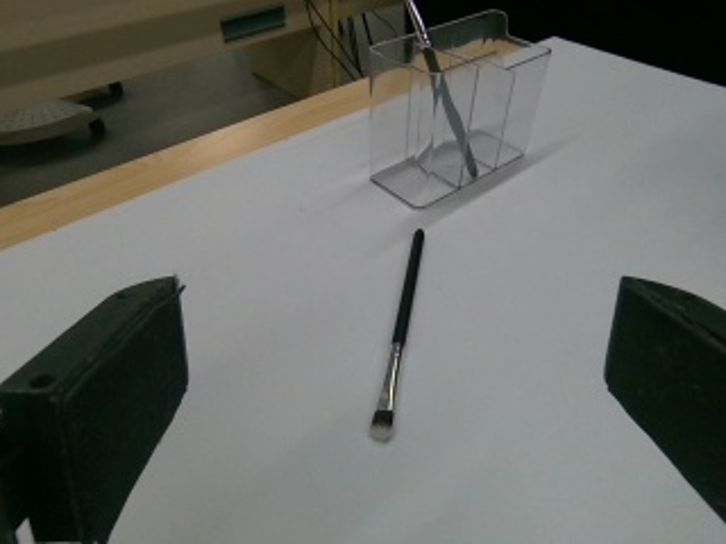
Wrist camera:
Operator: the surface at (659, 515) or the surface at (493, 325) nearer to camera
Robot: surface at (659, 515)
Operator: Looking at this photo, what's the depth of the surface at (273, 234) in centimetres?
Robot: 34
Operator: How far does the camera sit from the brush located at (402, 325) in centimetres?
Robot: 27
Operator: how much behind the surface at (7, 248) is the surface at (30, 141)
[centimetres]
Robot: 132
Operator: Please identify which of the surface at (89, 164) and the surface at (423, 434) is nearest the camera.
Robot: surface at (423, 434)
